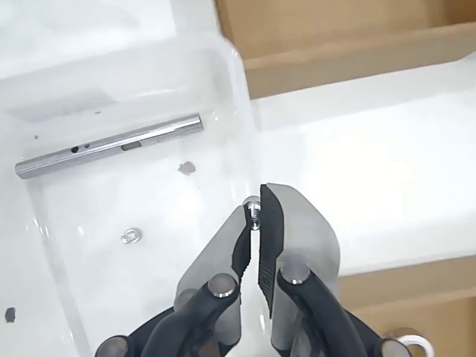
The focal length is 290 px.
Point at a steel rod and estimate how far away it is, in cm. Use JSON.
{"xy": [107, 146], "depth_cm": 23.1}
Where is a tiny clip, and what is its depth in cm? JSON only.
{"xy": [129, 236], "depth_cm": 24.7}
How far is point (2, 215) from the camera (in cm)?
23.0
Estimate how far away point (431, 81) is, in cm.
26.3
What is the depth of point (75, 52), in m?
0.233
